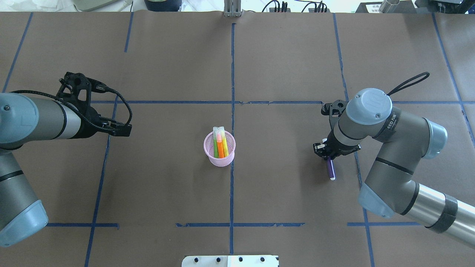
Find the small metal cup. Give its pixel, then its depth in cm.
(387, 6), 107.4 cm
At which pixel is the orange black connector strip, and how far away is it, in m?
(279, 9), 1.125 m
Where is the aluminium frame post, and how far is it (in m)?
(231, 8), 0.994 m
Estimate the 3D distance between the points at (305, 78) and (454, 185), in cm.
57.4
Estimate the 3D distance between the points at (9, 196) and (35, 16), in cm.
92.9
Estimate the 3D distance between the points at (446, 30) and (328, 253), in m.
0.977
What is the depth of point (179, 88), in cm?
91.7
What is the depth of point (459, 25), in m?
1.028
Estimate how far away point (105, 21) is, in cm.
102.3
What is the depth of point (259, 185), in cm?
79.6
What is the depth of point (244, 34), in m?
1.004
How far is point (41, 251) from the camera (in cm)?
72.5
